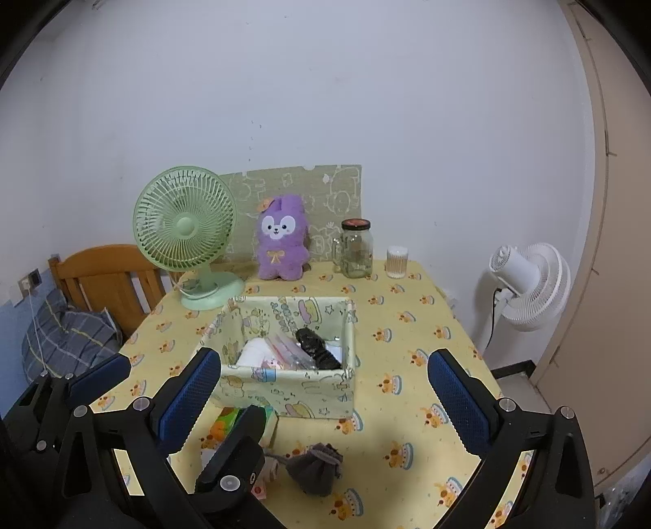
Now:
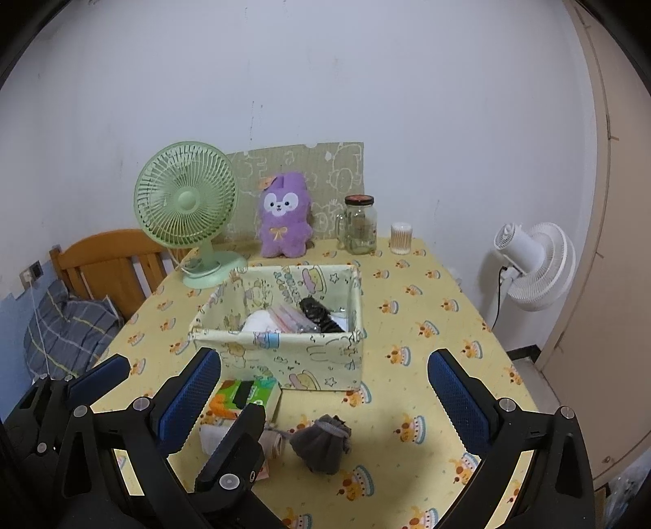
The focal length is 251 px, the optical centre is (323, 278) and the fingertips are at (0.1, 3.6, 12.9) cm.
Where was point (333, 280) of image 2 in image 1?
[328, 311]
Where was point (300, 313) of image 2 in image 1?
[296, 344]
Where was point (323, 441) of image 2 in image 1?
[316, 468]
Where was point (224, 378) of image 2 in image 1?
[223, 404]
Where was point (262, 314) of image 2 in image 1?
[259, 342]
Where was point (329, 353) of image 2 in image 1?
[323, 388]
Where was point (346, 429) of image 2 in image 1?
[338, 457]
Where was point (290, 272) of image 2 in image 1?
[287, 303]
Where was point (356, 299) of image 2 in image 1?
[350, 335]
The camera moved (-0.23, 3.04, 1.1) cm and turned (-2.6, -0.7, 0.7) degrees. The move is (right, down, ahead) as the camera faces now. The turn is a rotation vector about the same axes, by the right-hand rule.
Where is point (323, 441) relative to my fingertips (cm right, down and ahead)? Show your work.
Same point in image 1: (316, 468)
Lens distortion: too large to triangulate
Depth by eye ≈ 19.9 cm
Right of the camera ≈ 0.0 cm
Down from the camera ≈ 15.2 cm
Offset = (right, down, depth) − fingertips = (0.0, 15.2, 19.9) − (0.1, 3.6, 12.9) = (-0.1, 11.6, 7.0) cm
Would closing now pinch that exact spot? no
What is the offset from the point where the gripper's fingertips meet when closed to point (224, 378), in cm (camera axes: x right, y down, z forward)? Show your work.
Same point in image 1: (223, 404)
Lens distortion: too large to triangulate
Depth by eye ≈ 28.2 cm
Right of the camera ≈ -12.6 cm
Down from the camera ≈ 12.6 cm
Offset = (right, down, depth) − fingertips = (-12.6, 12.6, 28.2) − (0.1, 3.6, 12.9) = (-12.7, 9.0, 15.3) cm
Would closing now pinch that exact spot? no
